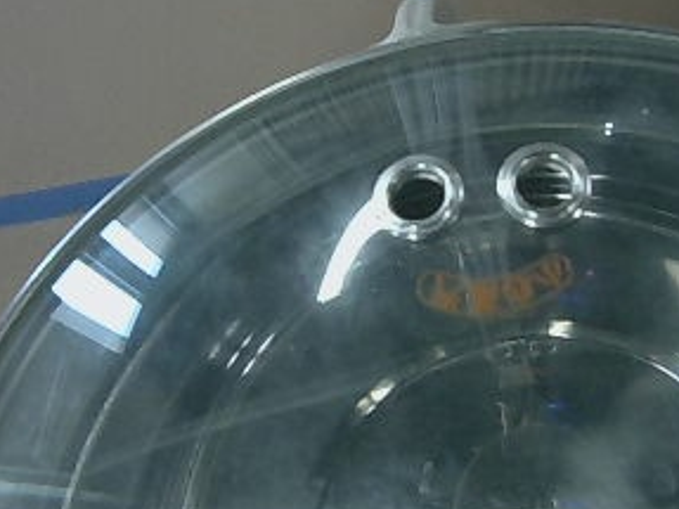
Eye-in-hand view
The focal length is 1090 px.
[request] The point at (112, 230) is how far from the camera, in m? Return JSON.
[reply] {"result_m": 0.203}
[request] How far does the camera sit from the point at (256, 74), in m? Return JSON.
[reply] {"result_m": 0.347}
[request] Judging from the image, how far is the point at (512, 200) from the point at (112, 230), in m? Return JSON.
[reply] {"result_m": 0.073}
